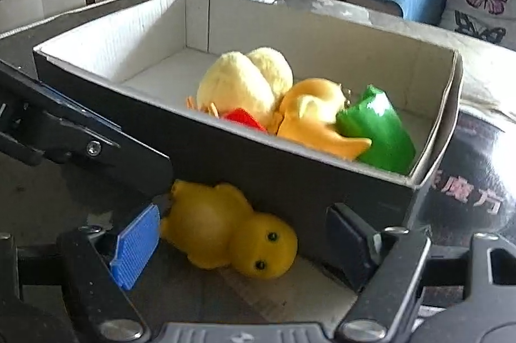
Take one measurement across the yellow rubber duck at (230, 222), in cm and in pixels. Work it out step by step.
Actual span ≈ 4.1 cm
Endpoints: (223, 267), (237, 189)
Span in the image = √((237 − 223)² + (267 − 189)²) = 79 px
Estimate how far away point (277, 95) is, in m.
0.292
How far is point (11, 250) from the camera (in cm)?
7.5
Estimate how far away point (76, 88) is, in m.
0.260
